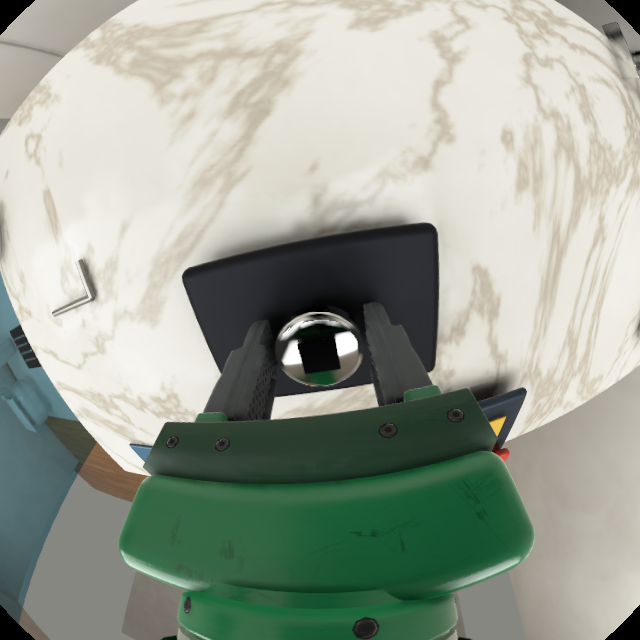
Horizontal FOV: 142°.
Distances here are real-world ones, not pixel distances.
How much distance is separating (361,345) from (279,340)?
0.043 m

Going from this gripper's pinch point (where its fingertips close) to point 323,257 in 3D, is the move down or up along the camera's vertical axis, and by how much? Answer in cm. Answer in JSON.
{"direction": "up", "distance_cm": 4.1}

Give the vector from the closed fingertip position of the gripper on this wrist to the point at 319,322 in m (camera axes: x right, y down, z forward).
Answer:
(0.000, -0.006, -0.028)

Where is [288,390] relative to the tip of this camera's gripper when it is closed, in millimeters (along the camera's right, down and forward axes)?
(-22, 44, 28)

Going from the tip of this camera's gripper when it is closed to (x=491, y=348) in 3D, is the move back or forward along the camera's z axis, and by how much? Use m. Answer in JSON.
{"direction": "forward", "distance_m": 0.056}

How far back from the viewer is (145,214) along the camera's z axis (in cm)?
15.2

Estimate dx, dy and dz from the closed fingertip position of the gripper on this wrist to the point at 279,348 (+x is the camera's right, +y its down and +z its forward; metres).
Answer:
(-0.021, 0.007, -0.021)

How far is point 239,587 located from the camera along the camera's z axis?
25 mm

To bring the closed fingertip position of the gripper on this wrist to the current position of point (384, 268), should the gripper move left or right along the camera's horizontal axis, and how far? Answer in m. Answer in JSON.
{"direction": "right", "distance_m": 0.037}

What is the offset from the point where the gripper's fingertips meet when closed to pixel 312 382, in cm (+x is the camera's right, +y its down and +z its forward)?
(-0.4, 2.8, -1.0)

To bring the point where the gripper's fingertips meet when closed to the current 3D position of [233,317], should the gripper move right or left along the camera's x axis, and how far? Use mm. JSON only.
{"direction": "left", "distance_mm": 53}

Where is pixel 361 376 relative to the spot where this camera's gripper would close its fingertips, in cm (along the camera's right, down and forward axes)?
(3.0, 3.2, 2.3)

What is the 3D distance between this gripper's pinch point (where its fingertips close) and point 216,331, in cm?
6.7

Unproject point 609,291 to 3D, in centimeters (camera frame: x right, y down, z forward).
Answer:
(37.2, -3.7, 17.8)

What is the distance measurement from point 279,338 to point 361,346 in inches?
1.68

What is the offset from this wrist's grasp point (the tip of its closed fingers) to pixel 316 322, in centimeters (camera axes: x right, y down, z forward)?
(-0.1, -0.6, -2.8)

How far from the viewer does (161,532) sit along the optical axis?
0.036 meters

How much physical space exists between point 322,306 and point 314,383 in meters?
0.045

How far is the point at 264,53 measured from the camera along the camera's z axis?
0.102 metres

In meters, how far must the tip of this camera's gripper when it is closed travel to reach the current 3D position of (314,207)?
0.080
